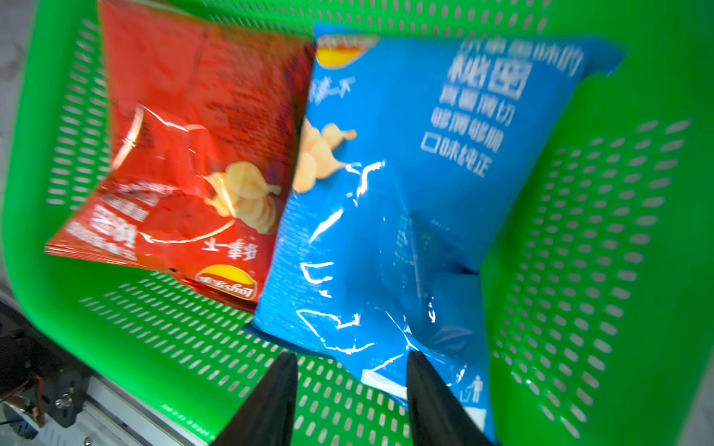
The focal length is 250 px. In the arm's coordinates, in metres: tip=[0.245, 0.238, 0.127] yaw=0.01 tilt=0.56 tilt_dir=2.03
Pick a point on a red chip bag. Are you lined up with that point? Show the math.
Red chip bag: pixel (182, 212)
Going straight down, the gripper lands at: (371, 328)
Gap right in the picture ≈ -0.129 m
Gap up in the picture ≈ 0.058 m
Picture right, in the arm's axes = (cos(yaw), sin(yaw)) = (cos(0.01), sin(0.01)) = (1.000, 0.010)
Picture up, in the arm's axes = (-sin(yaw), cos(yaw)) = (-0.010, 1.000)
Move = gap right × picture right + gap up × picture up = -0.129 × (1.000, 0.010) + 0.058 × (-0.010, 1.000) = (-0.130, 0.057) m
Goal = tip + move = (0.245, 0.238) + (-0.130, 0.057) = (0.115, 0.295) m
Length of the move = √((-0.130)² + 0.057²) = 0.142 m
Lined up (within 0.02 m)? 0.142 ≥ 0.02, so no
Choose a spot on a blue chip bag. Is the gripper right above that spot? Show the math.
Blue chip bag: pixel (430, 121)
Going straight down, the gripper lands at: (371, 328)
Gap right in the picture ≈ 0.030 m
Gap up in the picture ≈ 0.095 m
Picture right, in the arm's axes = (cos(yaw), sin(yaw)) = (cos(0.01), sin(0.01)) = (1.000, 0.010)
Picture up, in the arm's axes = (-sin(yaw), cos(yaw)) = (-0.010, 1.000)
Move = gap right × picture right + gap up × picture up = 0.030 × (1.000, 0.010) + 0.095 × (-0.010, 1.000) = (0.029, 0.095) m
Goal = tip + move = (0.245, 0.238) + (0.029, 0.095) = (0.274, 0.333) m
Length of the move = √(0.029² + 0.095²) = 0.099 m
Lined up (within 0.02 m)? 0.099 ≥ 0.02, so no
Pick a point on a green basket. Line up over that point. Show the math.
Green basket: pixel (598, 265)
Going straight down, the gripper lands at: (371, 328)
Gap right in the picture ≈ 0.102 m
Gap up in the picture ≈ 0.034 m
Picture right, in the arm's axes = (cos(yaw), sin(yaw)) = (cos(0.01), sin(0.01)) = (1.000, 0.010)
Picture up, in the arm's axes = (-sin(yaw), cos(yaw)) = (-0.010, 1.000)
Move = gap right × picture right + gap up × picture up = 0.102 × (1.000, 0.010) + 0.034 × (-0.010, 1.000) = (0.102, 0.035) m
Goal = tip + move = (0.245, 0.238) + (0.102, 0.035) = (0.347, 0.273) m
Length of the move = √(0.102² + 0.035²) = 0.108 m
Lined up before moving (within 0.02 m)? 0.108 ≥ 0.02, so no
